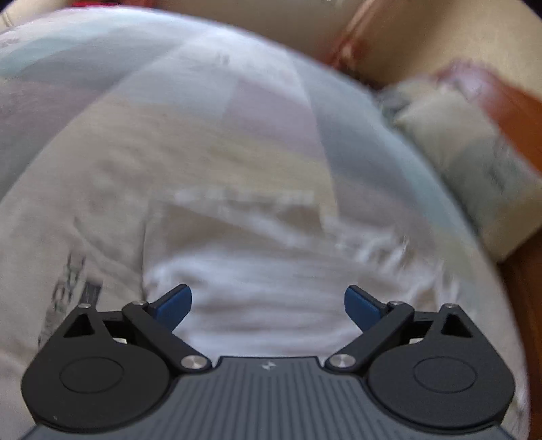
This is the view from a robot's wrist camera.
What is the distance between the surface at (373, 199) and the surface at (383, 284), measured point to point? A rough figure will do. About 164 mm.
The surface at (383, 284) — depth? A rough figure will do. Approximately 252 mm.
Looking at this photo, is the surface at (373, 199) or the surface at (347, 62) farther from where the picture was taken? The surface at (347, 62) is more distant.
